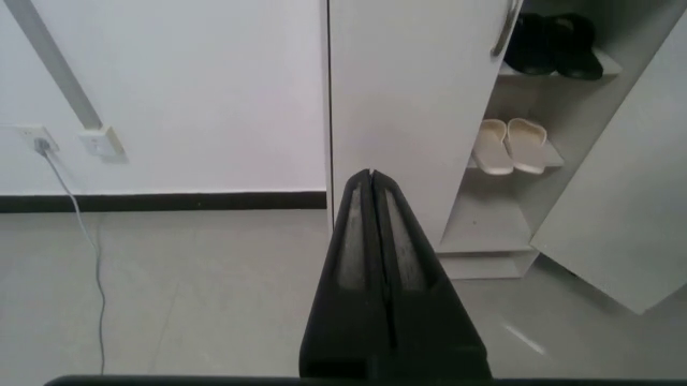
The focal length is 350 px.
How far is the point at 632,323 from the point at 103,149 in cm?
150.5

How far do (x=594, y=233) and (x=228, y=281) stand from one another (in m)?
0.91

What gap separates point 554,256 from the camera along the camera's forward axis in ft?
2.82

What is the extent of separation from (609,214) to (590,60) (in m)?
0.32

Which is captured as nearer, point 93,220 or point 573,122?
point 573,122

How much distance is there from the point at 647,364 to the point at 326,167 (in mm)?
956

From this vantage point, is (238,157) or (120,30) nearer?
(120,30)

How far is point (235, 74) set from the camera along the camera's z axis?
32.85 inches

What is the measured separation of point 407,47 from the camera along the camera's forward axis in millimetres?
502

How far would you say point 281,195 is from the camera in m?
1.11

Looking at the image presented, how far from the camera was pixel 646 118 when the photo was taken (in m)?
0.59

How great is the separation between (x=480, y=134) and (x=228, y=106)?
0.62m

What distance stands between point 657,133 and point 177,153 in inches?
42.41

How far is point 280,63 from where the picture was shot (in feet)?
2.69

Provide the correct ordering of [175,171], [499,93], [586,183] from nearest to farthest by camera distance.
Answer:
[586,183] < [499,93] < [175,171]

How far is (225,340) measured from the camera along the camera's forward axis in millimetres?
887

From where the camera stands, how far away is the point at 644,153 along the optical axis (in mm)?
621

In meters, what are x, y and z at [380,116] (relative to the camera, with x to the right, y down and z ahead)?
(0.064, -0.134, 0.582)

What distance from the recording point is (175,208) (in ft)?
3.72

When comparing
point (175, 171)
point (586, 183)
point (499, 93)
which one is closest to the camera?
point (586, 183)

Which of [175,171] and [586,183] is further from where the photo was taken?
[175,171]

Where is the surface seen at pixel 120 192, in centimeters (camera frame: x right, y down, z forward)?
(-68.9, -1.5, 109.6)

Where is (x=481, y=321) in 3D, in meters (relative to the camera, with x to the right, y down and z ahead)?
(0.372, 0.330, 0.936)
